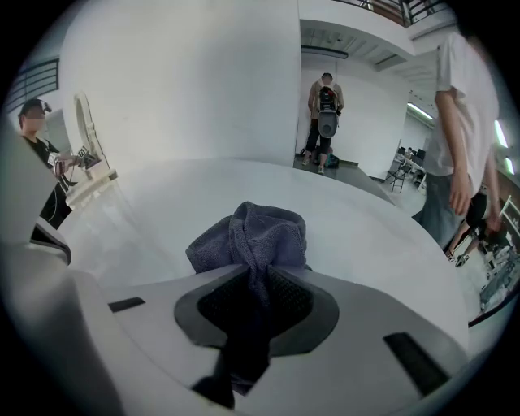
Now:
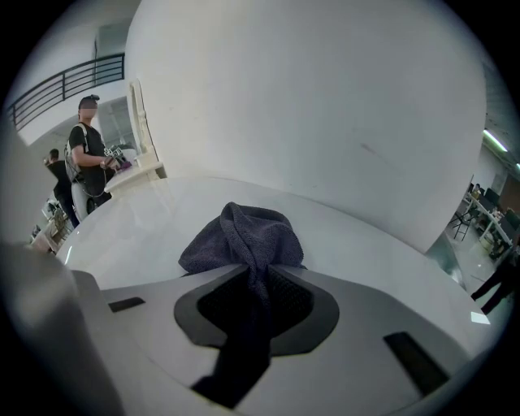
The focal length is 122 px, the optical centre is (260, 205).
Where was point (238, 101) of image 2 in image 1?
[176, 114]
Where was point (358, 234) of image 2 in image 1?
[240, 164]
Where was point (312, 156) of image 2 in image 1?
[214, 136]
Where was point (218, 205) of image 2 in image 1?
[172, 171]
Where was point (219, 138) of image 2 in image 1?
[167, 136]
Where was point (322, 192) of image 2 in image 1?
[224, 152]
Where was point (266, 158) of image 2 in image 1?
[194, 142]
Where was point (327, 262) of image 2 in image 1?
[220, 172]
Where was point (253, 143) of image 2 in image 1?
[187, 135]
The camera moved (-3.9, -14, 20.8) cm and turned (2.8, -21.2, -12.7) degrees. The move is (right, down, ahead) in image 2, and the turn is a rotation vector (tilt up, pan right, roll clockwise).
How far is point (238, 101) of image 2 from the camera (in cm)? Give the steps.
In image 1: (176, 114)
Lens distortion: too large to triangulate
Depth ≈ 19.2 cm
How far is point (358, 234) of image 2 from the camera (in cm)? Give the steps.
In image 1: (240, 164)
Lens distortion: too large to triangulate
Depth ≈ 13.9 cm
